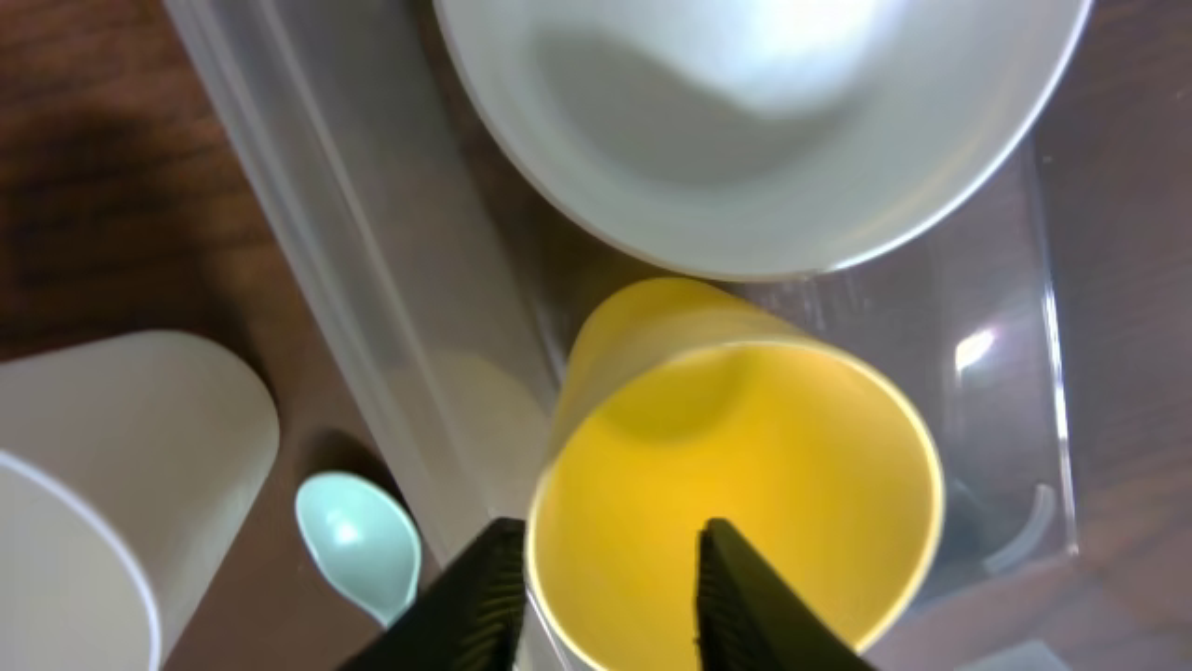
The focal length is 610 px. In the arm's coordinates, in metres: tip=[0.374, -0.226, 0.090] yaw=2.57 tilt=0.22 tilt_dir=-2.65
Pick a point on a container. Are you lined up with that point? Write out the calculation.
Container: pixel (453, 276)
Spot straight below the gripper: (563, 364)
Gap right in the picture ≈ -0.033 m
Gap up in the picture ≈ 0.027 m
Picture right, in the arm's axes = (cos(yaw), sin(yaw)) = (cos(2.57), sin(2.57)) = (-0.841, 0.541)
Picture up, in the arm's axes = (-sin(yaw), cos(yaw)) = (-0.541, -0.841)
Move = gap right × picture right + gap up × picture up = -0.033 × (-0.841, 0.541) + 0.027 × (-0.541, -0.841) = (0.013, -0.041) m
Goal = tip + move = (0.374, -0.226) + (0.013, -0.041) = (0.387, -0.267) m
Length of the move = √(0.013² + (-0.041)²) = 0.043 m
Lined up (within 0.02 m)? 0.043 ≥ 0.02, so no
